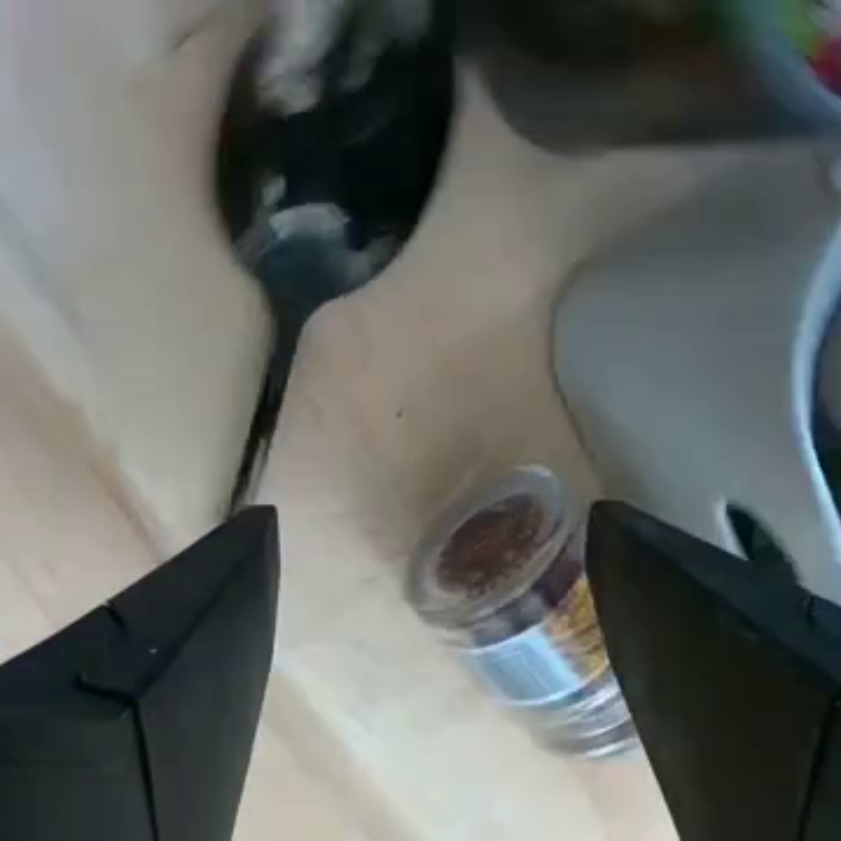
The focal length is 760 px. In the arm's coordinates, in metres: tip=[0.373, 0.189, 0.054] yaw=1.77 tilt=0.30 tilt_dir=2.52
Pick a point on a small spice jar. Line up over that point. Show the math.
Small spice jar: pixel (498, 585)
Spot straight below the gripper: (363, 457)
Offset right in the image ≈ 0.021 m
Offset up in the image ≈ -0.019 m
Image right, in the arm's axes = (cos(yaw), sin(yaw)) = (cos(1.77), sin(1.77)) = (-0.198, 0.980)
Image up, in the arm's axes = (-sin(yaw), cos(yaw)) = (-0.980, -0.198)
Move = offset right × image right + offset up × image up = 0.021 × (-0.198, 0.980) + (-0.019) × (-0.980, -0.198) = (0.014, 0.024) m
Target = tip + move = (0.373, 0.189) + (0.014, 0.024) = (0.387, 0.213) m
Distance to move = √(0.014² + 0.024²) = 0.028 m
Lined up before the move (within 0.02 m)? 0.028 ≥ 0.02, so no
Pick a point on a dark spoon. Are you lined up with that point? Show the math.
Dark spoon: pixel (325, 171)
Spot straight below the gripper: (363, 457)
Offset right in the image ≈ -0.011 m
Offset up in the image ≈ 0.057 m
Image right, in the arm's axes = (cos(yaw), sin(yaw)) = (cos(1.77), sin(1.77)) = (-0.198, 0.980)
Image up, in the arm's axes = (-sin(yaw), cos(yaw)) = (-0.980, -0.198)
Move = offset right × image right + offset up × image up = -0.011 × (-0.198, 0.980) + 0.057 × (-0.980, -0.198) = (-0.054, -0.022) m
Target = tip + move = (0.373, 0.189) + (-0.054, -0.022) = (0.319, 0.167) m
Distance to move = √((-0.054)² + (-0.022)²) = 0.058 m
Lined up (within 0.02 m)? 0.058 ≥ 0.02, so no
